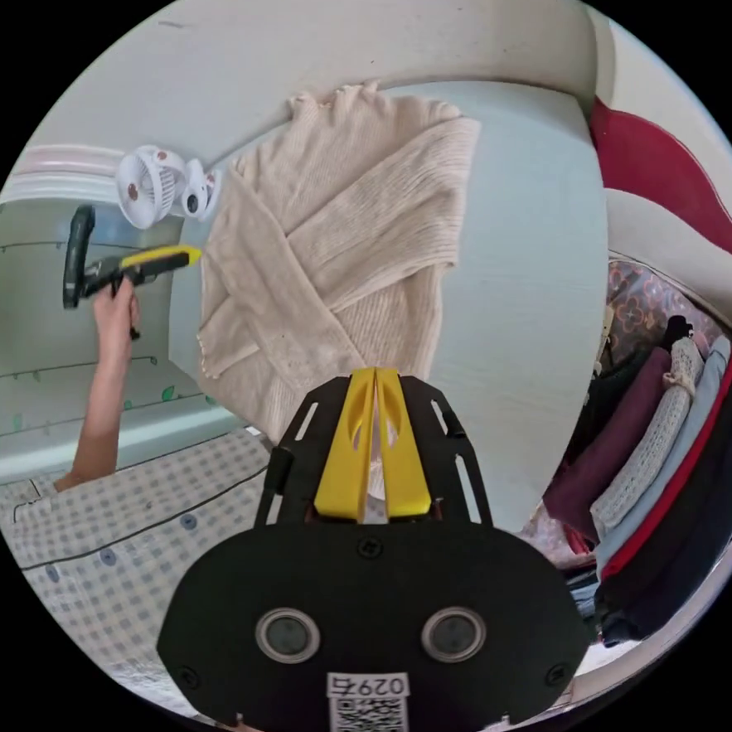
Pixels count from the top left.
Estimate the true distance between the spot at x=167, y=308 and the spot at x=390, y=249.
26.9 inches
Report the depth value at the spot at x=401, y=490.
2.5 inches
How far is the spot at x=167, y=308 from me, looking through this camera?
20.5 inches
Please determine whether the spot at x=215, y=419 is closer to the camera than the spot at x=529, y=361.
no
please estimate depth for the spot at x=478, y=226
7.0 inches
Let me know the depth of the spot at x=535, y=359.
6.8 inches
